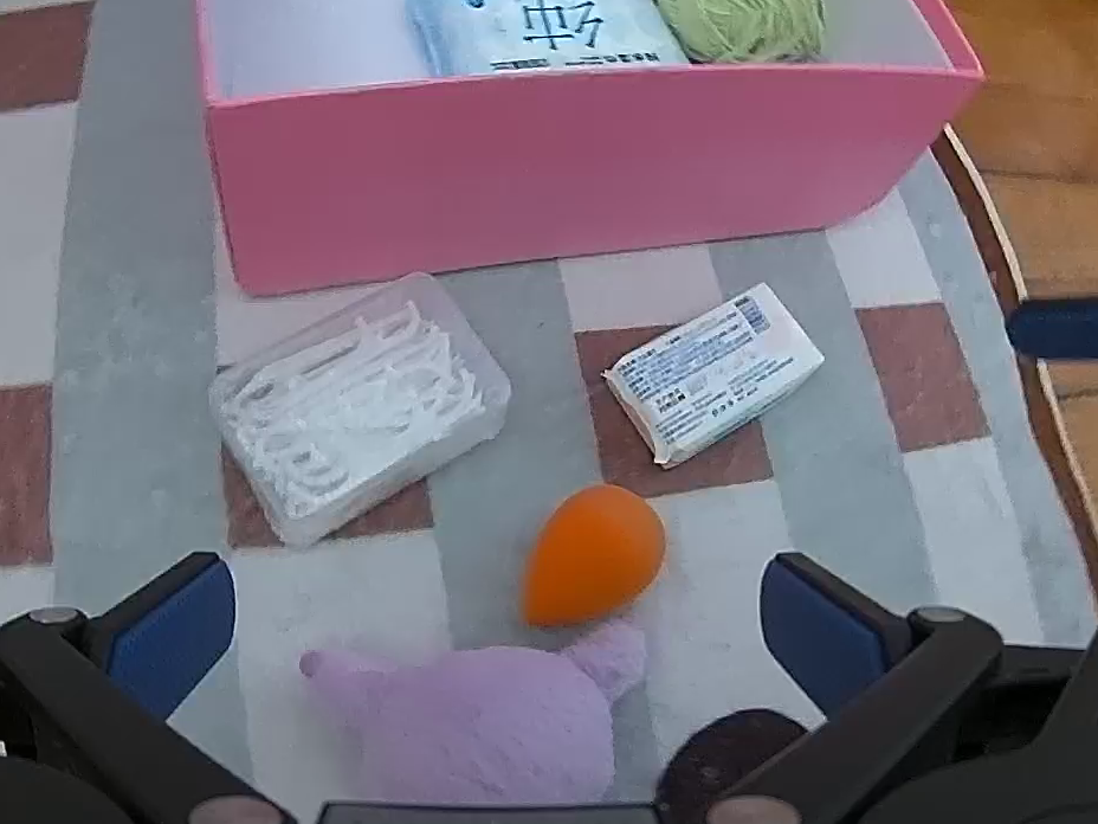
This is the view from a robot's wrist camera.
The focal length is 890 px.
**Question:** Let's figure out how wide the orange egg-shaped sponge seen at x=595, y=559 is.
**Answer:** approximately 4.3 centimetres

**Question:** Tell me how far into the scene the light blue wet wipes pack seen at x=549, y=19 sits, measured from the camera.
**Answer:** approximately 38.3 centimetres

